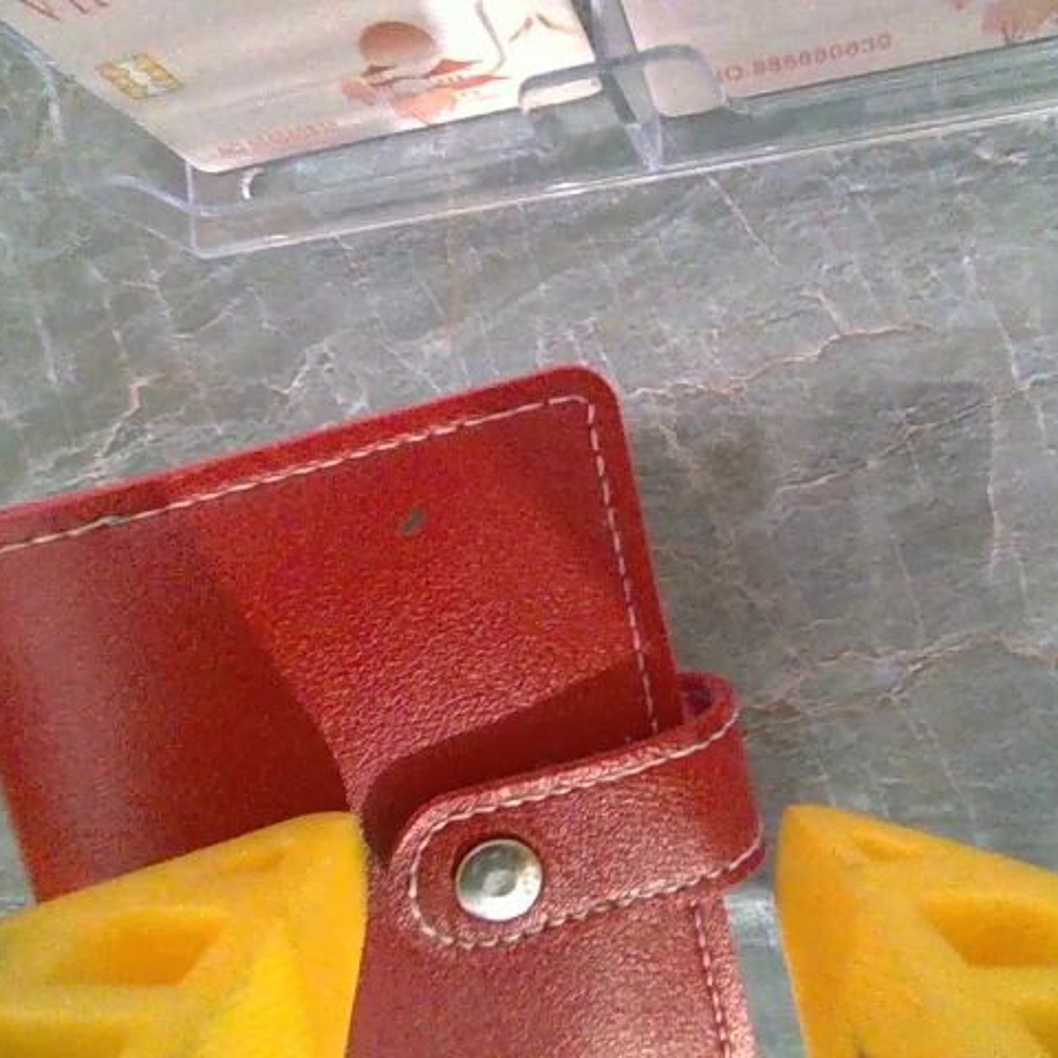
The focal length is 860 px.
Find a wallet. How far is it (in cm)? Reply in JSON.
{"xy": [389, 618], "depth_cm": 9.2}
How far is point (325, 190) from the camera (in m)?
0.167
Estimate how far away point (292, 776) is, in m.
0.092
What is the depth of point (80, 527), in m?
0.087
